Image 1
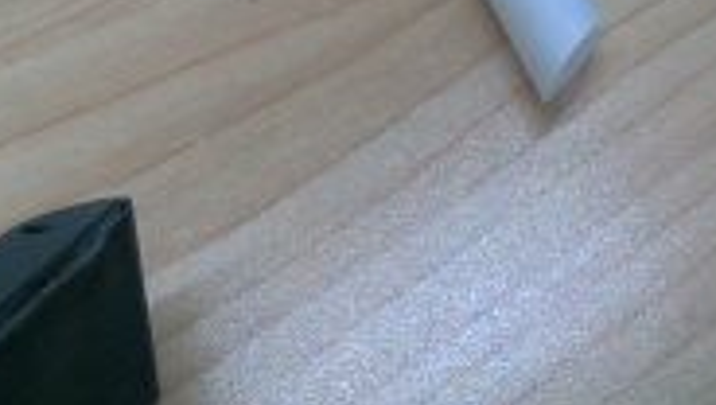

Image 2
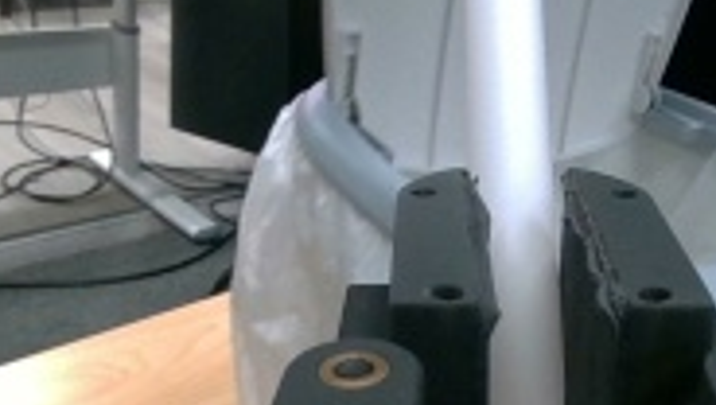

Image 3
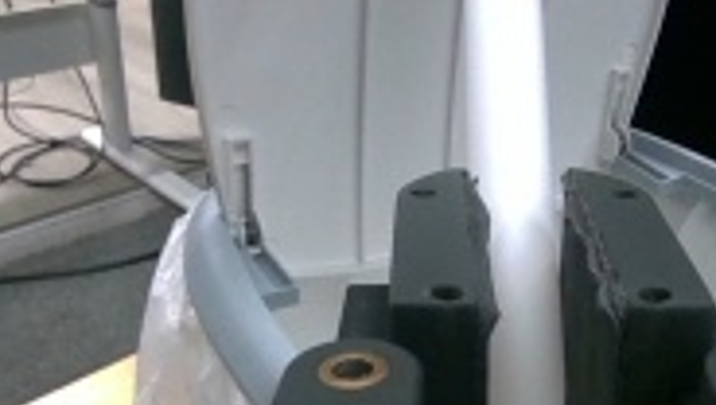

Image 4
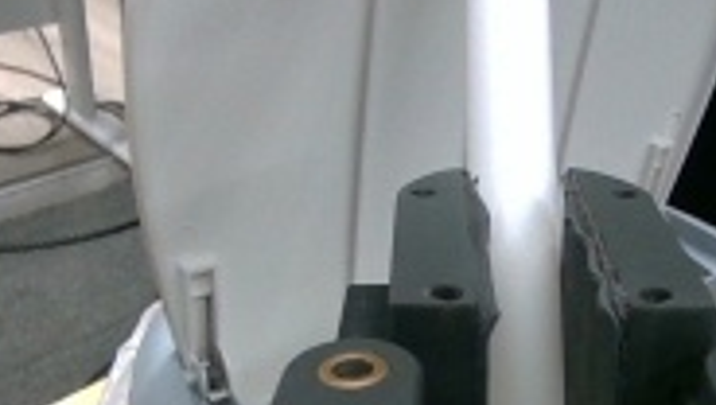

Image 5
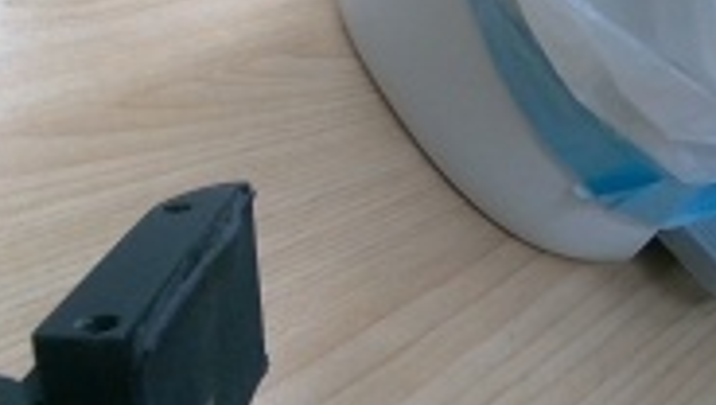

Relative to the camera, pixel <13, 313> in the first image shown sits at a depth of 7 cm.
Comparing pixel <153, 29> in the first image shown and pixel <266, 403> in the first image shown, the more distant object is pixel <153, 29> in the first image shown.
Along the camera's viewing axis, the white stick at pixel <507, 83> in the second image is 13 cm out.
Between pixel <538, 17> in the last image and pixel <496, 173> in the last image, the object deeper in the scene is pixel <496, 173> in the last image.
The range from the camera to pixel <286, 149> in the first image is 12 cm.
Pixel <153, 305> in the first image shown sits 11 cm from the camera.
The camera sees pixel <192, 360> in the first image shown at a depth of 10 cm.
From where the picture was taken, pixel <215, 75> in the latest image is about 29 cm away.
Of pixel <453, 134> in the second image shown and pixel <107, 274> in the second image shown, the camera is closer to pixel <453, 134> in the second image shown.
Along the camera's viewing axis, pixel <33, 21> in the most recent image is 29 cm out.
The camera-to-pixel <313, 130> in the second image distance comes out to 27 cm.
